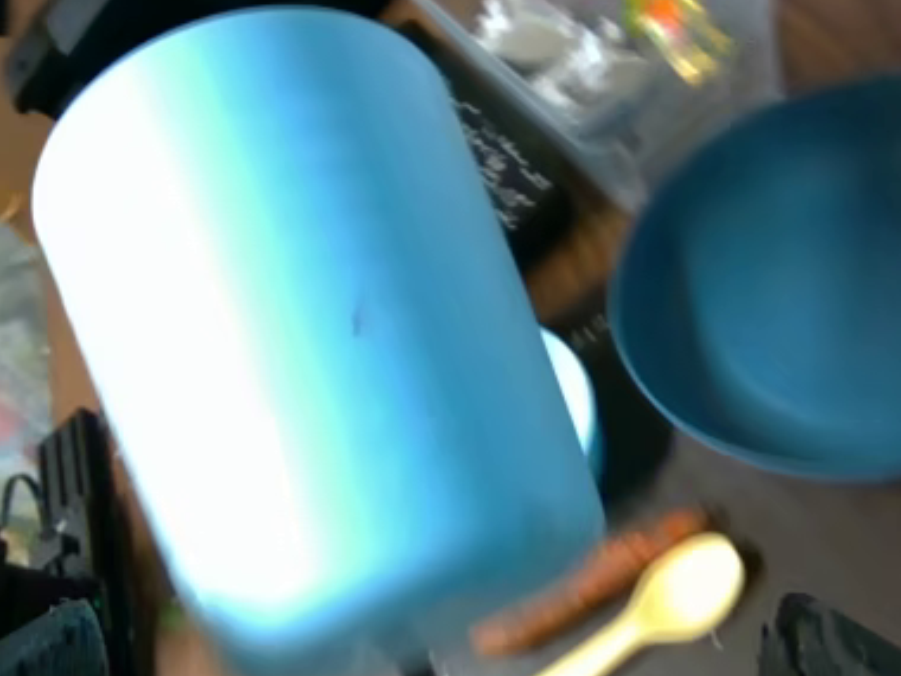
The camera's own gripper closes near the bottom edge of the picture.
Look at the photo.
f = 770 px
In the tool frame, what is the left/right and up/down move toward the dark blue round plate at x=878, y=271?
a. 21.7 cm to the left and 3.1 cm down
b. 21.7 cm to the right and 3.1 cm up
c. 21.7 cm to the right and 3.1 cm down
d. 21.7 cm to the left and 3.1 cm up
c. 21.7 cm to the right and 3.1 cm down
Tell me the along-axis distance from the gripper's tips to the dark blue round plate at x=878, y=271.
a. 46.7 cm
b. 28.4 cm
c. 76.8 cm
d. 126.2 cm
b. 28.4 cm
